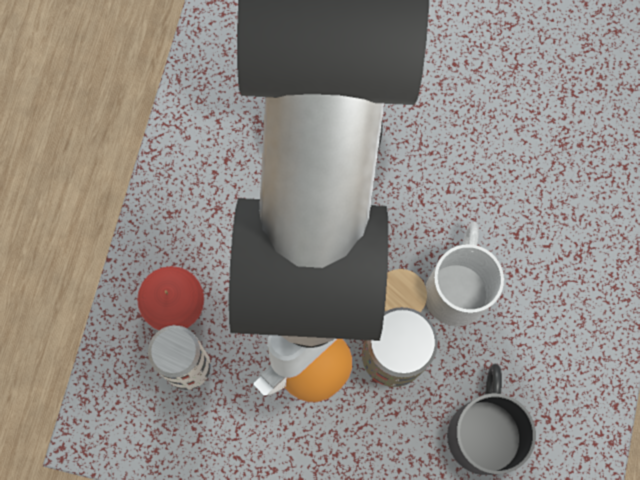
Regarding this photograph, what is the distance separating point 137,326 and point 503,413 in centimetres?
43.0

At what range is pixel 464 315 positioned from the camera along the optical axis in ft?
3.63

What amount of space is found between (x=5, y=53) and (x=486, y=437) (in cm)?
146.9

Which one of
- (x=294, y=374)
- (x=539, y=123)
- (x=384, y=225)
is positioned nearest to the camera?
(x=384, y=225)

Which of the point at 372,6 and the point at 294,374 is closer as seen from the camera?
the point at 372,6

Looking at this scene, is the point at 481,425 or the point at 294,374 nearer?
the point at 294,374

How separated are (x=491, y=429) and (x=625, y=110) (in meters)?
0.43

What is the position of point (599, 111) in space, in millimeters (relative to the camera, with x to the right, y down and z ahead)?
(343, -158, 1245)

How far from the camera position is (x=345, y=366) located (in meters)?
1.01

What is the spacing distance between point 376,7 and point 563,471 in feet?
2.29

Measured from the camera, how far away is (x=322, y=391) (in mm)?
1006

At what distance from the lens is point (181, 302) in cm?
111.1

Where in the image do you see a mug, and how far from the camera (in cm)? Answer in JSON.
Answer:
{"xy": [492, 431], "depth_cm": 114.4}

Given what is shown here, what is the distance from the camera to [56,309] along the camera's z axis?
202.9 centimetres

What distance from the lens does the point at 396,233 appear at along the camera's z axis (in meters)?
1.20

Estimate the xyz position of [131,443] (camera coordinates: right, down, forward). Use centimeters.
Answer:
(-21.1, 22.8, 113.7)

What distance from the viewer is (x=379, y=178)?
1.22 meters

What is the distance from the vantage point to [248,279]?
2.462 ft
